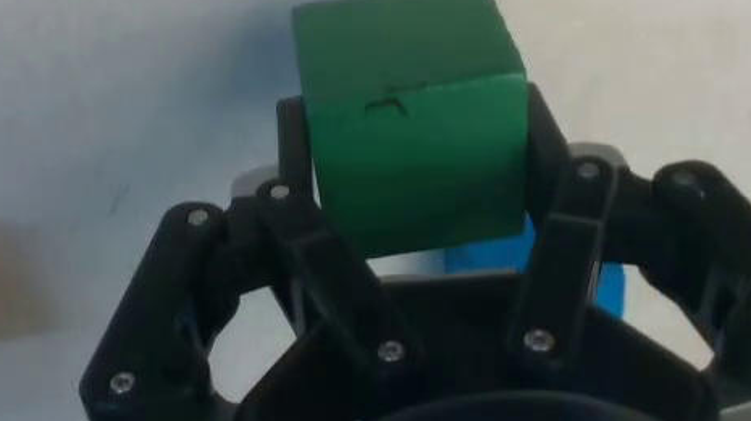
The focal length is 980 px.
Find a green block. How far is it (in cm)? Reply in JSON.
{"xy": [438, 115], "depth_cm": 19.2}
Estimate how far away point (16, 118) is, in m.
0.308
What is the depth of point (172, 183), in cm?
33.3
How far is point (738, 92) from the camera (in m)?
0.341
